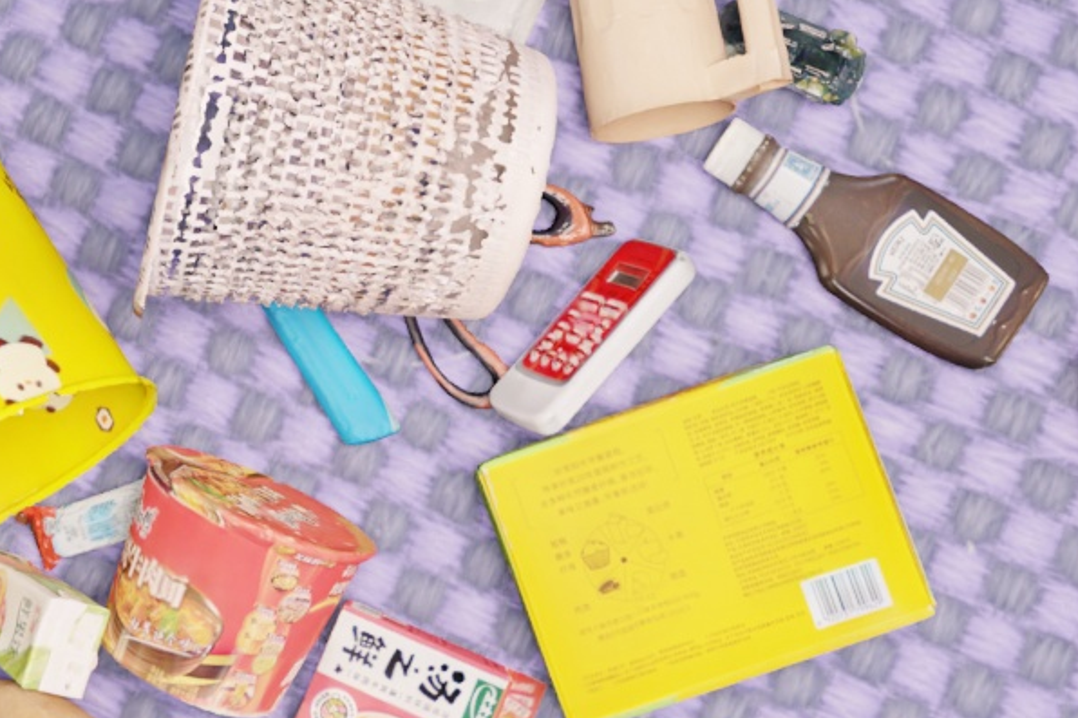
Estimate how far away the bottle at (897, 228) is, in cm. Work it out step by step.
Endpoints: (716, 141), (1020, 327)
Real size ≈ 20.4 cm
Size in pixels = √((1020 − 716)² + (327 − 141)²) = 356 px
Focal length ≈ 1660 px
Distance = focal length × real size ÷ size in pixels = 1660 × 20.4 ÷ 356 = 95.1 cm
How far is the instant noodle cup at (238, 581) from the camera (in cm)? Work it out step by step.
Endpoints: (147, 462), (374, 554)
Real size ≈ 13.6 cm
Size in pixels = √((374 − 147)² + (554 − 462)²) = 245 px
Distance = focal length × real size ÷ size in pixels = 1660 × 13.6 ÷ 245 = 92.1 cm
